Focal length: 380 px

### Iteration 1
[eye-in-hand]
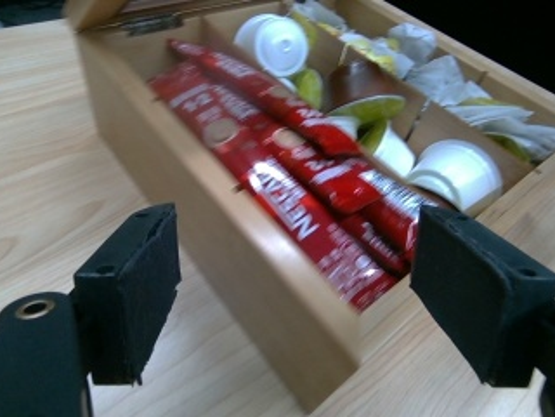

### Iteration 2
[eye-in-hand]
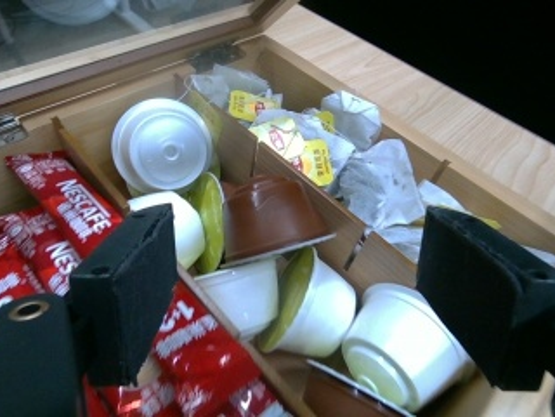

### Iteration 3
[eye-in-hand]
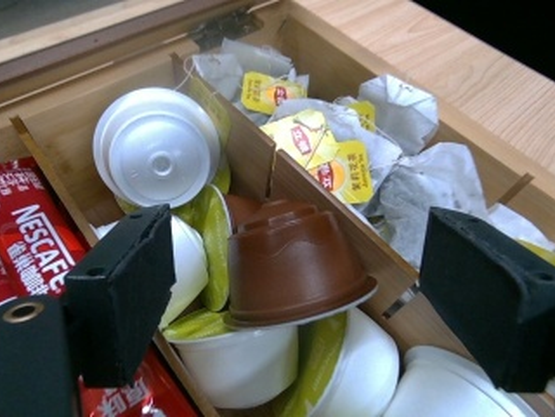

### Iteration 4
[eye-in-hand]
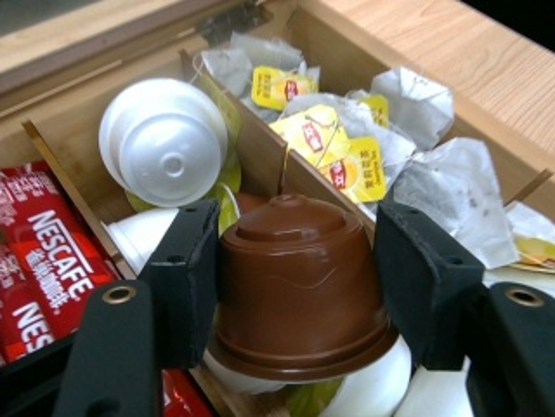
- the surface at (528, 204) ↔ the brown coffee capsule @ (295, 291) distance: 12 cm
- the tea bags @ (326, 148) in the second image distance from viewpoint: 21 cm
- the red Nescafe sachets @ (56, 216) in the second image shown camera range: 14 cm
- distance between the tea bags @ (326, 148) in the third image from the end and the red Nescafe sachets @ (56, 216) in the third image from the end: 14 cm
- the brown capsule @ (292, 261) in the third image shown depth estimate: 11 cm
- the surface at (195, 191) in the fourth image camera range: 14 cm
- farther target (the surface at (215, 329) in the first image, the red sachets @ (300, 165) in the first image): The surface at (215, 329) in the first image
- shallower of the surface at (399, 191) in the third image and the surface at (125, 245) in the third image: The surface at (125, 245) in the third image
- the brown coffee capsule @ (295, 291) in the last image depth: 7 cm
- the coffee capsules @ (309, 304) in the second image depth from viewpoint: 16 cm
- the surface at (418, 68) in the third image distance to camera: 30 cm
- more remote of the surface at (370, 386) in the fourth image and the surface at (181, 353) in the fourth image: The surface at (370, 386) in the fourth image
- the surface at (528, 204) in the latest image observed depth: 15 cm
